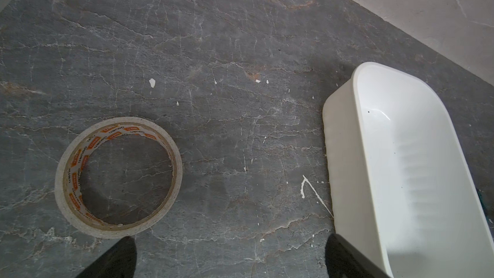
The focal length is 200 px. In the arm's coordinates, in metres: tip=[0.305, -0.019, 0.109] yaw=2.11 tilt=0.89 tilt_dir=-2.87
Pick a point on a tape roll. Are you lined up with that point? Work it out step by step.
Tape roll: at (61, 183)
Where the gripper would land if lowered straight down: (198, 238)
Error right in the image ≈ -0.107 m
Error up in the image ≈ 0.037 m
Image right, in the arm's axes = (cos(yaw), sin(yaw)) = (cos(2.11), sin(2.11)) = (-0.513, 0.858)
Image up, in the arm's axes = (-sin(yaw), cos(yaw)) = (-0.858, -0.513)
Move = error right × image right + error up × image up = -0.107 × (-0.513, 0.858) + 0.037 × (-0.858, -0.513) = (0.023, -0.111) m
Target = tip + move = (0.305, -0.019) + (0.023, -0.111) = (0.328, -0.130) m
Length of the move = √(0.023² + (-0.111)²) = 0.113 m
Lined up (within 0.02 m)? 0.113 ≥ 0.02, so no
